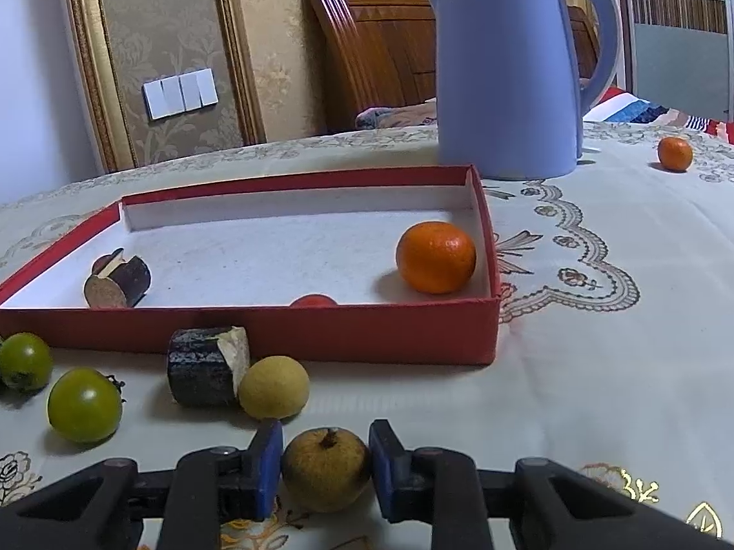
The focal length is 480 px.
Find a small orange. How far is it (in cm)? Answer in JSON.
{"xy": [674, 153], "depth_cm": 39.8}
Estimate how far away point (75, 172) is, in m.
1.007
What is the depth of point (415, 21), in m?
1.296
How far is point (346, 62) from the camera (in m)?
1.164
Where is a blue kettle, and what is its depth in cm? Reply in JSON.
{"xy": [510, 58], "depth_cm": 37.3}
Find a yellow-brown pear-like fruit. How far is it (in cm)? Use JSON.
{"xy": [326, 468], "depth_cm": 12.4}
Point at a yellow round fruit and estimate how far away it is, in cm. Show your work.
Position in the image: (273, 396)
Opposite edges: (239, 387), (310, 387)
Apparent span = 310 − 239 = 71 px
Physical span ≈ 2.9 cm
Depth = focal length × physical span / apparent span = 480 × 2.9 / 71 = 19.6 cm
